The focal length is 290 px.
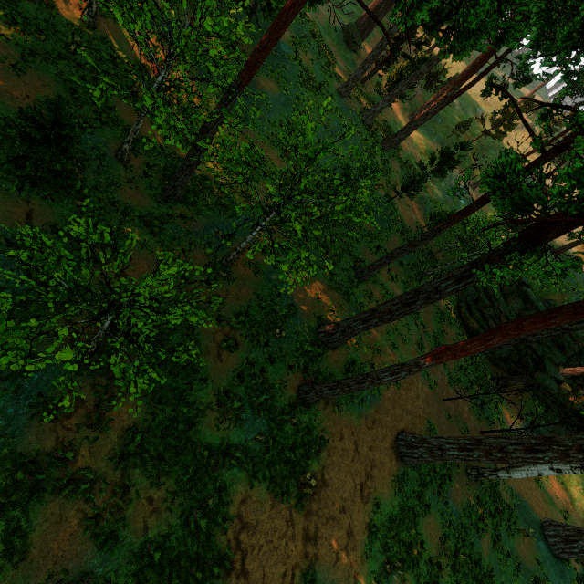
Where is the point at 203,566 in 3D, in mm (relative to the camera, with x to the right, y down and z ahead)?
(-2554, 7953, 8469)

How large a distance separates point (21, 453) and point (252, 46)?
2804 centimetres

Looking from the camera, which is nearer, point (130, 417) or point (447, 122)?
point (130, 417)

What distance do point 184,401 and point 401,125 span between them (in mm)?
39841

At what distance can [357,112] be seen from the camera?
2622cm

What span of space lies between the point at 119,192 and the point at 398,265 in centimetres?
1855

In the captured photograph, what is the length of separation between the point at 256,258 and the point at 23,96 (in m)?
10.8

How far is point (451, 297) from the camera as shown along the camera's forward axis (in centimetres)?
2848

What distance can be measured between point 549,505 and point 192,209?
3427 centimetres

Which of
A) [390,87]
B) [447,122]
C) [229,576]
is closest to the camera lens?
[229,576]

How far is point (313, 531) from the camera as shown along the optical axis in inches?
443

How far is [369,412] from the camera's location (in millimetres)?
14617

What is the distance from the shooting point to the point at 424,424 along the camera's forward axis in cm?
1714

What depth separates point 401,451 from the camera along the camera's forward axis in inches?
582

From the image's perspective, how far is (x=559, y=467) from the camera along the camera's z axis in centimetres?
1502

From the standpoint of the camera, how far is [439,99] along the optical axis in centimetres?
2553

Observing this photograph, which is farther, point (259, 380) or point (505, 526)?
point (505, 526)

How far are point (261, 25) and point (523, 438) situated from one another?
1243 inches

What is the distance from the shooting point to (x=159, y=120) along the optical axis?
345 inches

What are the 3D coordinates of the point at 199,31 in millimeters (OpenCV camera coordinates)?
(-2857, -8037, 9008)

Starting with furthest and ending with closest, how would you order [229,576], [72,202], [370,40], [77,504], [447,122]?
[447,122]
[370,40]
[72,202]
[229,576]
[77,504]

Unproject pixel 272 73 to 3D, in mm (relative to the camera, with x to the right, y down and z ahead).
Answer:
(-1491, -16606, 22188)

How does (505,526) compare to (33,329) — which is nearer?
(33,329)
